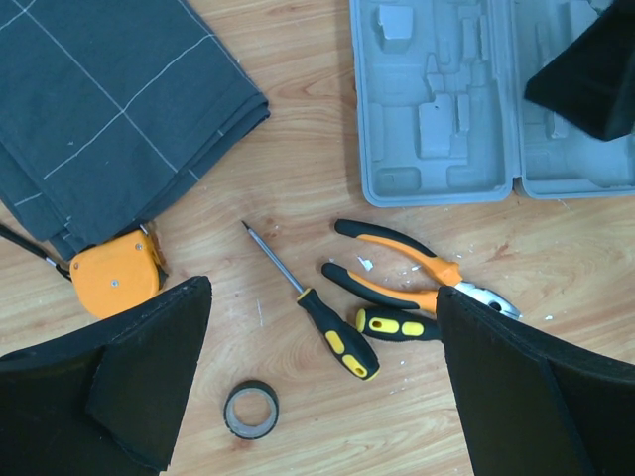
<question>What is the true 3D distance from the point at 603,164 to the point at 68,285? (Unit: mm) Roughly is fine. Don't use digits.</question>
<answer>four hundred forty-five millimetres</answer>
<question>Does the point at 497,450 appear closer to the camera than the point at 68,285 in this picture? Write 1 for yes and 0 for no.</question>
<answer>1</answer>
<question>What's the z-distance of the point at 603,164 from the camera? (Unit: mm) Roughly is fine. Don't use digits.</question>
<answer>three hundred twenty-five millimetres</answer>
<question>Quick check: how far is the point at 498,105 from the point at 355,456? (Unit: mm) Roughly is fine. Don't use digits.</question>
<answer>three hundred six millimetres</answer>
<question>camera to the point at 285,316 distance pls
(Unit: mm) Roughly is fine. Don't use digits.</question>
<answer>three hundred nine millimetres</answer>
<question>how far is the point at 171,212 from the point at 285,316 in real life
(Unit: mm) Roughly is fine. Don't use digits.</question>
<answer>one hundred twenty-one millimetres</answer>
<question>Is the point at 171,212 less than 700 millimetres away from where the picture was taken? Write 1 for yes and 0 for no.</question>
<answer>1</answer>
